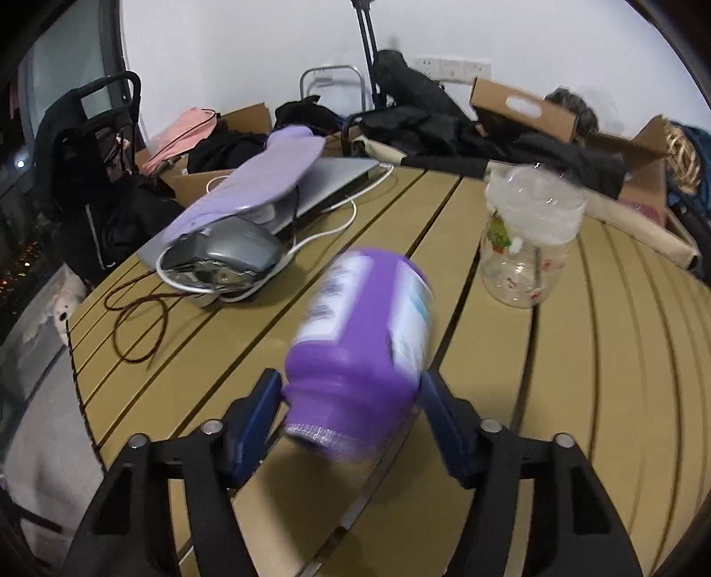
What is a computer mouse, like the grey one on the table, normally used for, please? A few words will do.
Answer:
Moving a computer's pointer and clicking
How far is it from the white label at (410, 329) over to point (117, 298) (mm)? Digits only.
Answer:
362
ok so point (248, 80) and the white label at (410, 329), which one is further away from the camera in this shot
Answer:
point (248, 80)
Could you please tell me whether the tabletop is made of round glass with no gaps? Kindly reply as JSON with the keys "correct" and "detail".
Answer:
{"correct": false, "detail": "The tabletop is made of tan slats with dark gaps between them."}
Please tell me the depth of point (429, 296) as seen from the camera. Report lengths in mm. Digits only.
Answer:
154
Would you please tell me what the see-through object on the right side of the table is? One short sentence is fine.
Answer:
It is a clear glass or cup with something white in its top.
